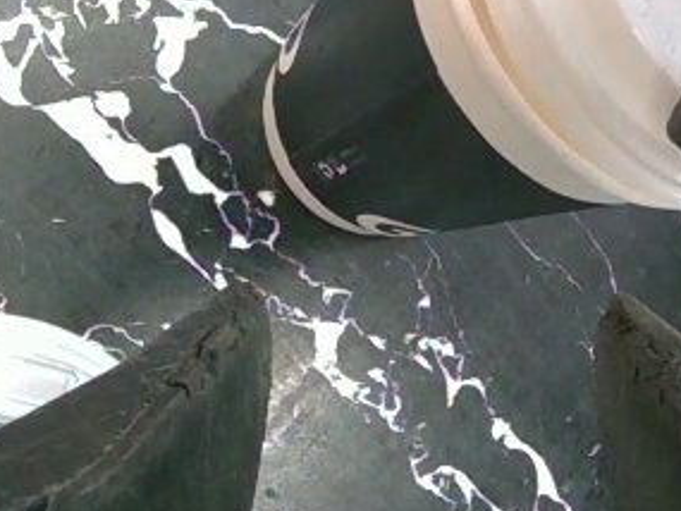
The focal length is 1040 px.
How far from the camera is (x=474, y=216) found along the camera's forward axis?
0.223 meters

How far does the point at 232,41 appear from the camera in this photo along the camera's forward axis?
0.266 metres

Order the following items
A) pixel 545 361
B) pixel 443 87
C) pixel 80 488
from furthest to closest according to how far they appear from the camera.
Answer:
pixel 545 361
pixel 443 87
pixel 80 488

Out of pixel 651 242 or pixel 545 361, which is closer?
pixel 545 361

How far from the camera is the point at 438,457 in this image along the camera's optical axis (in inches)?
10.79

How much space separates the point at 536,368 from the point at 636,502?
0.181 meters

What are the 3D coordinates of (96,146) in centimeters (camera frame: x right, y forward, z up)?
(-5.6, 24.6, 2.6)

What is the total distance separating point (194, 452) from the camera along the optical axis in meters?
0.107

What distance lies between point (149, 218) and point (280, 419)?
0.189ft

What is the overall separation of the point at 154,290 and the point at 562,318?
0.121 metres

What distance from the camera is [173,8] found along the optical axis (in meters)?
0.261

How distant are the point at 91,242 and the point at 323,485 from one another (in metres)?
0.081

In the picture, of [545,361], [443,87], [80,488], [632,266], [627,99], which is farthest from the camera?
[632,266]

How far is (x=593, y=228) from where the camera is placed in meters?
0.310

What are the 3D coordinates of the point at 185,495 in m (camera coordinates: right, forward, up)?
(-0.015, 0.105, -0.023)

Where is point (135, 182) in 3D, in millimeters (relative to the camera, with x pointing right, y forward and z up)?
(-48, 249, 17)

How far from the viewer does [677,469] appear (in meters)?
0.094

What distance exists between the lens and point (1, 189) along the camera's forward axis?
0.235m

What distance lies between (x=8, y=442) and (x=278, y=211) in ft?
0.565

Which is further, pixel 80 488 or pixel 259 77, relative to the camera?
pixel 259 77

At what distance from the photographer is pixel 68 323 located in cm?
23.7

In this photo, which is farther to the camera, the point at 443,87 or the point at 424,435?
the point at 424,435

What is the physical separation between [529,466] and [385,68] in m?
0.137
